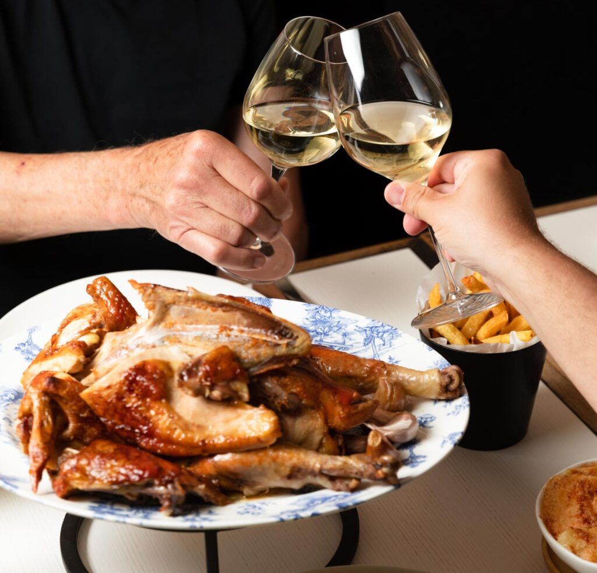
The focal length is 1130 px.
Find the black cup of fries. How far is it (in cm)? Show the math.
Position in the image: (488, 362)
Opposite edges: (454, 267), (519, 441)
Size in the image = sqrt((519 - 454)^2 + (441 - 267)^2) = 186 px
True size ≈ 13.0 cm
Distance = focal length * true size / size in the image = 1130 * 13.0 / 186 = 79.0 cm
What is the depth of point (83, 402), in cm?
62.9
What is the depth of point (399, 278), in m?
1.053
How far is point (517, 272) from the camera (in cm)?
72.4
